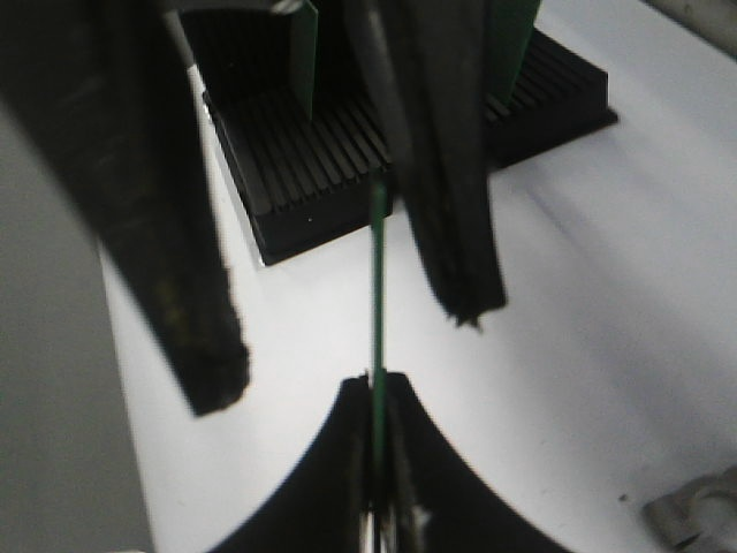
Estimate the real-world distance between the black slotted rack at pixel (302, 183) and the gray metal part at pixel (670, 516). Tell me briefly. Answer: The distance is about 0.263 m.
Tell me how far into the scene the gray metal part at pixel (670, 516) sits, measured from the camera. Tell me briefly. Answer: It's 0.244 m away.
